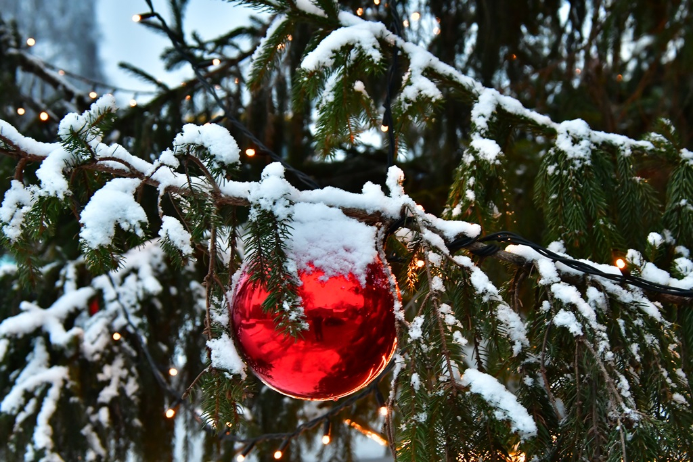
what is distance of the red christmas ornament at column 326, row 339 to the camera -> about 81.7 centimetres
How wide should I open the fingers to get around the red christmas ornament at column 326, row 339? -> about 14.2 centimetres
